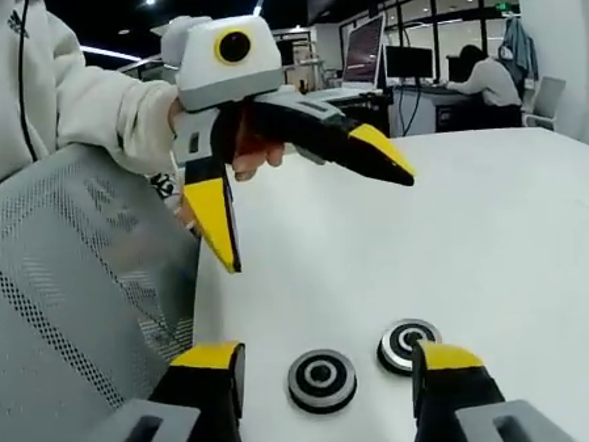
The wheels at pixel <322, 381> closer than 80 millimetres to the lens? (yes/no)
no
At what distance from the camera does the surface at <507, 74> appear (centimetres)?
Around 140 centimetres.
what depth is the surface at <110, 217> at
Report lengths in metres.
The camera is 0.23 metres from the surface at <110, 217>.
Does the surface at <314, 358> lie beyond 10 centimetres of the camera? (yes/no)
yes
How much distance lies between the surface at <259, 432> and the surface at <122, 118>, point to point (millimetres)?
Roughly 310 millimetres in a straight line.
